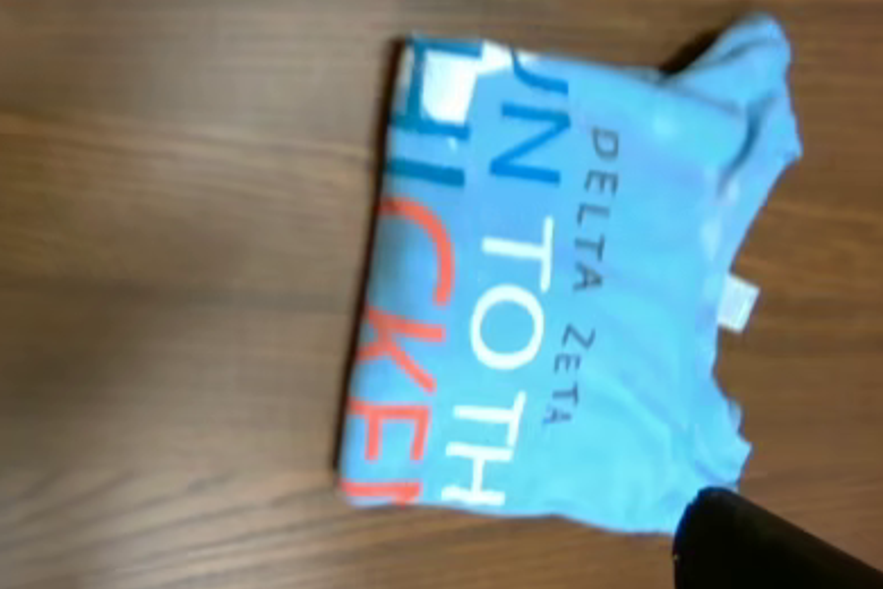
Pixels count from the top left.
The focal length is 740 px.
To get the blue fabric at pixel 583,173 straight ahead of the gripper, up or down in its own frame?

down

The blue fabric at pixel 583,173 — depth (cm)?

32.9 cm

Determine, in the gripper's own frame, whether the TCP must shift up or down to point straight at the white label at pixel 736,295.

down

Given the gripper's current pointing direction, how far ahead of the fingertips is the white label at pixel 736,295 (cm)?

28.8 cm

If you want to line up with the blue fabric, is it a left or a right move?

right

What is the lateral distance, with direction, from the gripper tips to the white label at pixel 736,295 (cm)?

right by 22.5 cm

